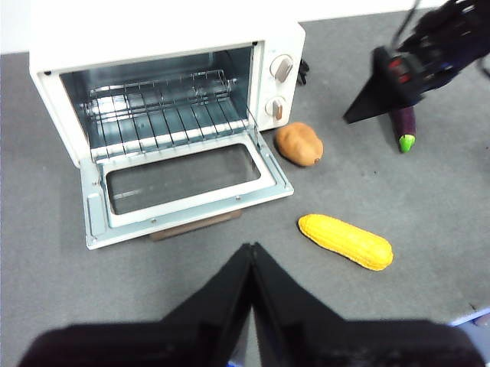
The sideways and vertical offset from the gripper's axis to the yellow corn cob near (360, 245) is 0.147m right and 0.172m down.
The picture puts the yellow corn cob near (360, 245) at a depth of 0.473m.
